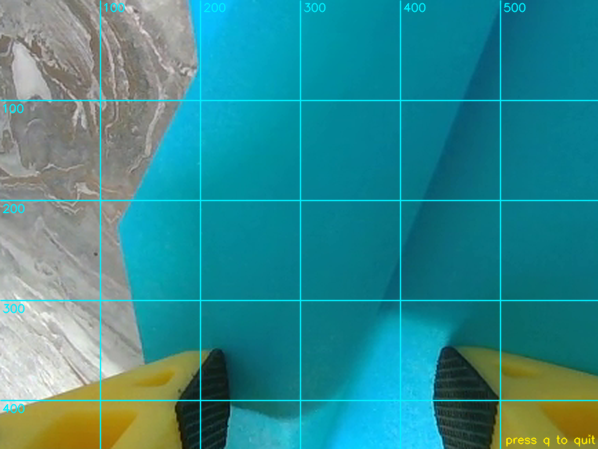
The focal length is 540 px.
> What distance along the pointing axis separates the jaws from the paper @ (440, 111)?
0.5 cm
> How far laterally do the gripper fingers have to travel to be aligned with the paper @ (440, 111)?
1.5 cm right
